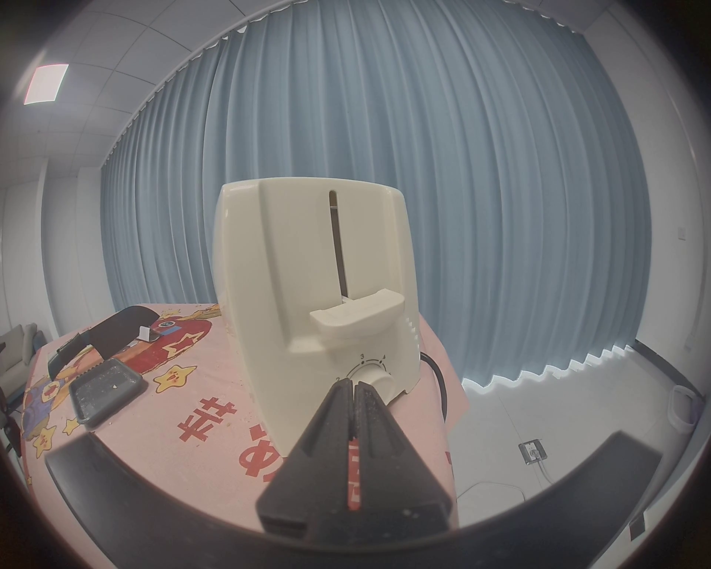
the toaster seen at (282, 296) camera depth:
8 cm
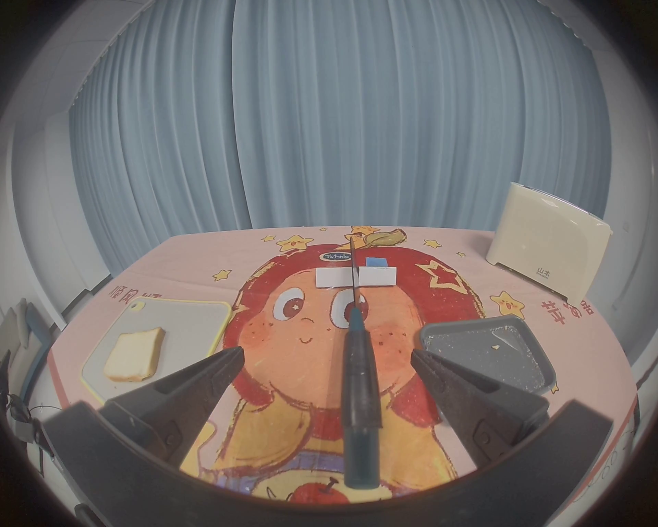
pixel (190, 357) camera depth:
15 cm
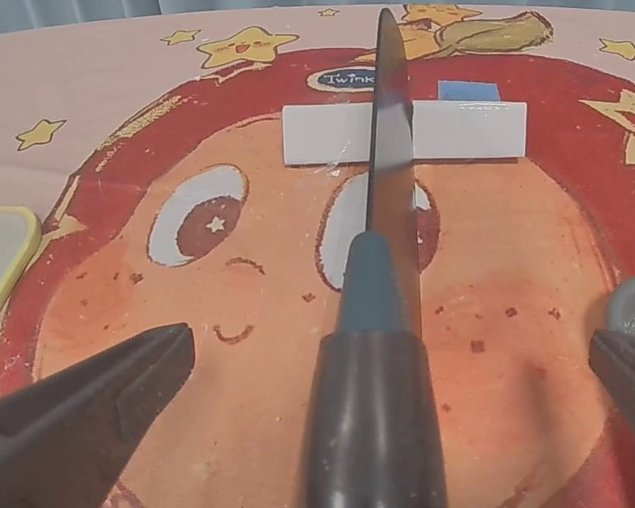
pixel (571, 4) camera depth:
67 cm
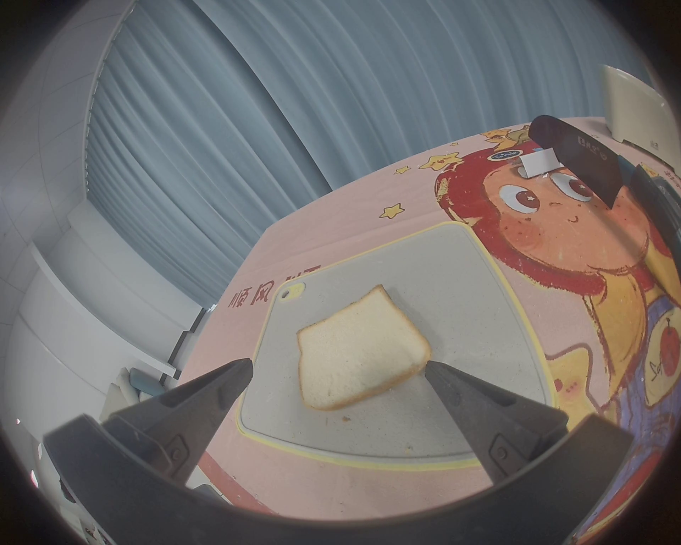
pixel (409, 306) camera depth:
14 cm
